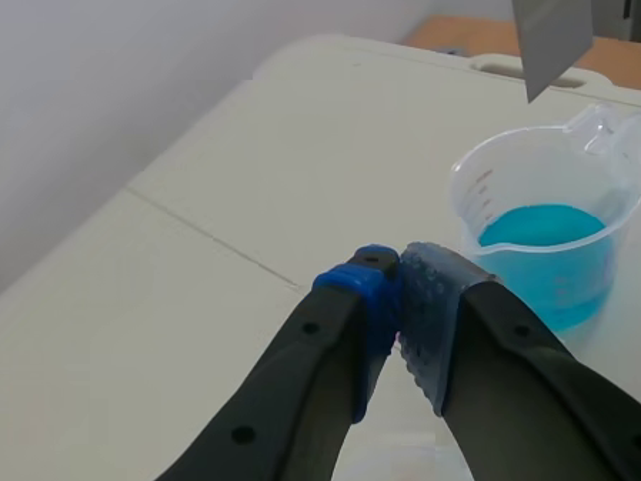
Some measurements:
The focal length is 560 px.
Let me know whether point 550,458 is farther from the camera than 9.8cm.
no
How far away from the viewer does point 503,343 sit? I need it in centimeters. Round it.
7cm
Could you estimate how far point 47,309 is from the camera? I need it in centimeters. Round it.
47cm
Depth to point 633,164, please. I need it in centimeters. Round it.
28cm
Please report the distance between the lens and point 60,229. I need it in centimeters. Round it.
66cm
Point 200,277 is it farther from camera than point 99,233?
no
